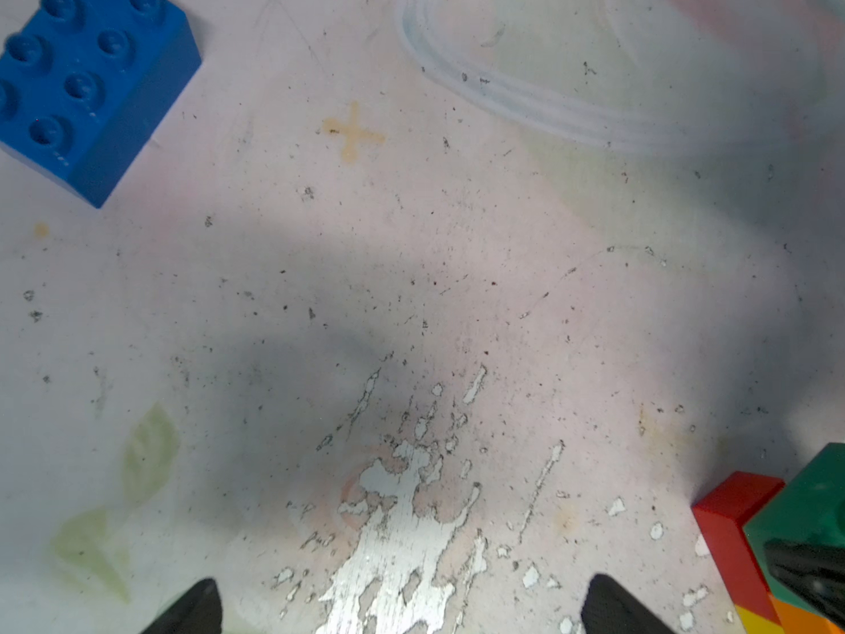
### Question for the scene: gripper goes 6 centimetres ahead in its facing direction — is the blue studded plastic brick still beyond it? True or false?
true

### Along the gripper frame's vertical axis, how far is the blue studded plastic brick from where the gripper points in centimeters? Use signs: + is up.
+10.5

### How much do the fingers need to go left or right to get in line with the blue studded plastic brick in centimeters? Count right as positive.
-9.9

